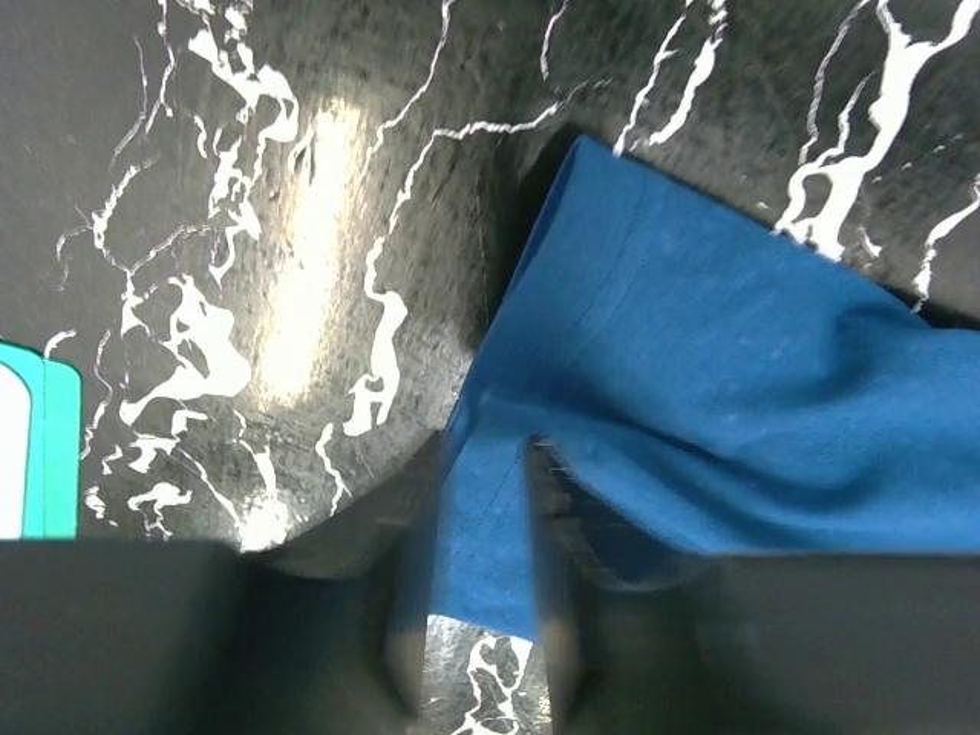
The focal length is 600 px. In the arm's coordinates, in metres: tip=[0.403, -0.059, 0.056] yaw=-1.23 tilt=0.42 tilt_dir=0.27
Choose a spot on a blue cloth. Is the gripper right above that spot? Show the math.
Blue cloth: at (751, 398)
Where the gripper would land: (482, 381)
Gap right in the picture ≈ 0.082 m
Gap up in the picture ≈ -0.003 m
Picture right, in the arm's axes = (cos(yaw), sin(yaw)) = (cos(-1.23), sin(-1.23)) = (0.334, -0.942)
Picture up, in the arm's axes = (-sin(yaw), cos(yaw)) = (0.942, 0.334)
Move = gap right × picture right + gap up × picture up = 0.082 × (0.334, -0.942) + (-0.003) × (0.942, 0.334) = (0.025, -0.078) m
Target = tip + move = (0.403, -0.059) + (0.025, -0.078) = (0.428, -0.137) m
Distance to move = √(0.025² + (-0.078)²) = 0.082 m
Lined up (within 0.02 m)? 0.082 ≥ 0.02, so no
